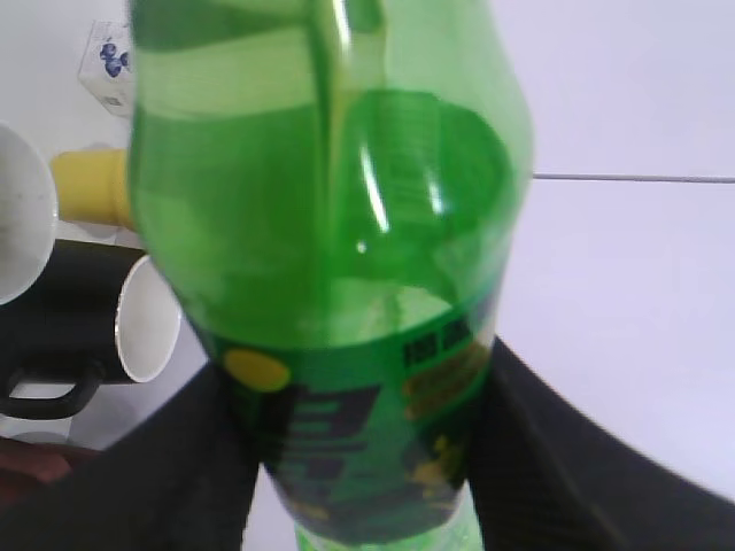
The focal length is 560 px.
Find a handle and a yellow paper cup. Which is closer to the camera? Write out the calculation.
Handle: pixel (64, 406), depth ≈ 25.1 cm
Yellow paper cup: pixel (90, 177), depth ≈ 31.8 cm
Depths: 25.1 < 31.8
Answer: handle
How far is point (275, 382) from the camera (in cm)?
8.6
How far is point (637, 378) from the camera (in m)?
0.420
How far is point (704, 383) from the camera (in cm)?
42.9
